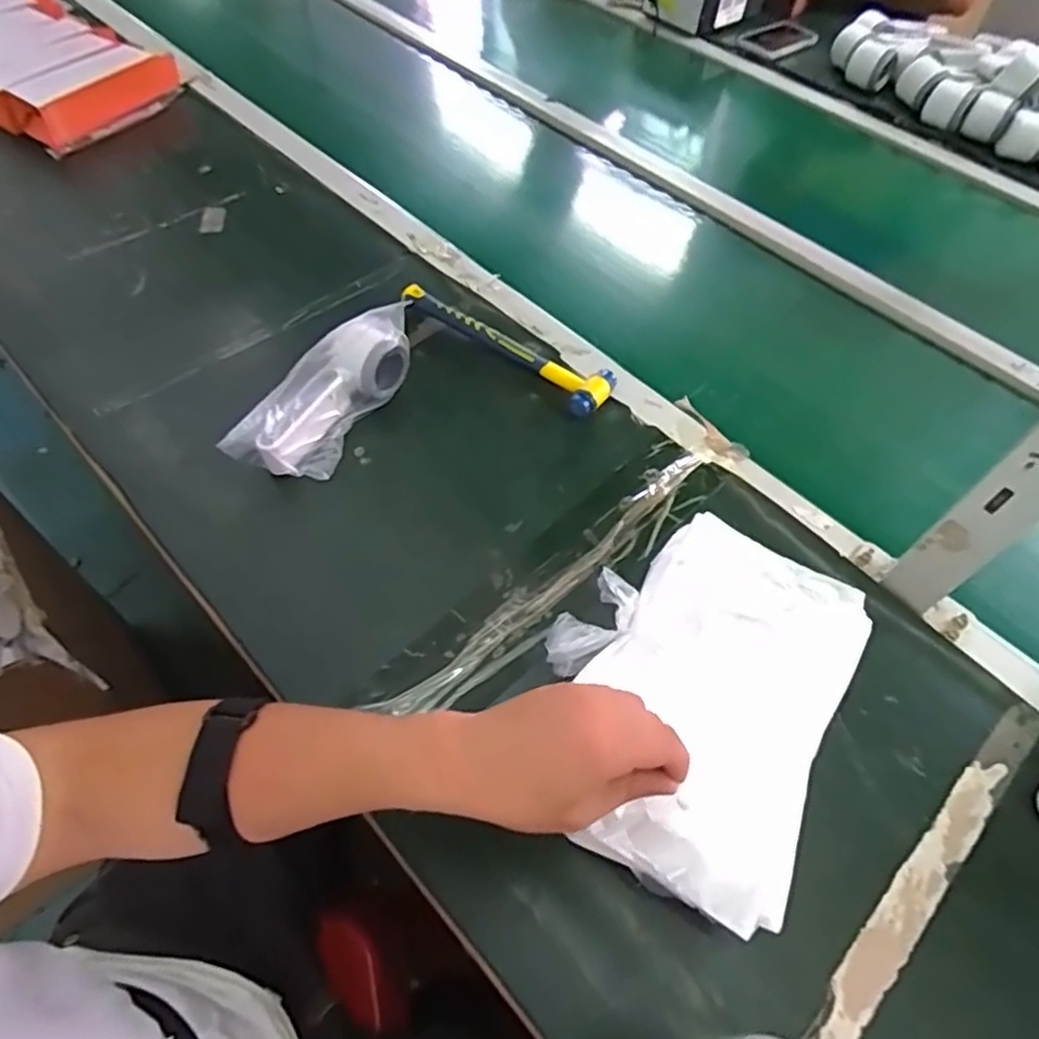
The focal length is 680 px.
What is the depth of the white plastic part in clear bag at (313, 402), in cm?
60.6
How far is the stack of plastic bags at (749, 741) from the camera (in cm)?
46.4
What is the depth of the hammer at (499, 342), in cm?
68.4
